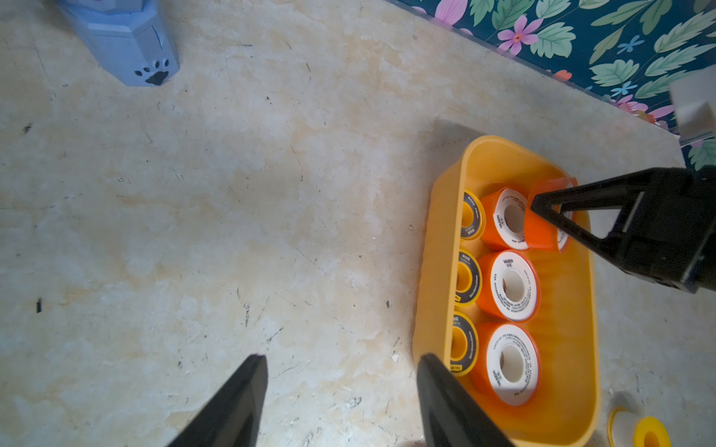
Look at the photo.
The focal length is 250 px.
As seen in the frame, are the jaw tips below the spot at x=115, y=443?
No
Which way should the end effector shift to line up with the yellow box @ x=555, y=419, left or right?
Right
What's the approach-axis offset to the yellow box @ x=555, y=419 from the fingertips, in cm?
5.8 cm
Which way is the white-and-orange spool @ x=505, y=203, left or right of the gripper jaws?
Right
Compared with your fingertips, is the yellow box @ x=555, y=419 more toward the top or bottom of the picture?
Bottom
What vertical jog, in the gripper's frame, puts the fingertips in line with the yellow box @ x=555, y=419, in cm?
Down by 15.1 cm
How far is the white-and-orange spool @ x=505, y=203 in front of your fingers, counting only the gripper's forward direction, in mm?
188 mm
